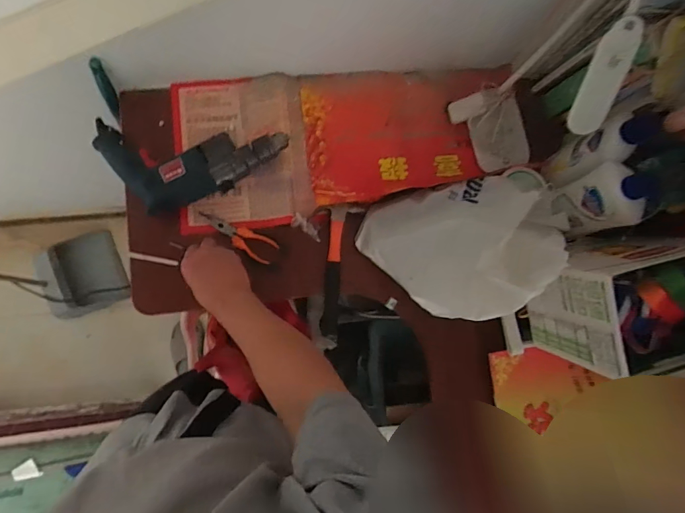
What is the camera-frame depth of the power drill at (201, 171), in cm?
71.1
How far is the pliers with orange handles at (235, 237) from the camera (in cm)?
72.4
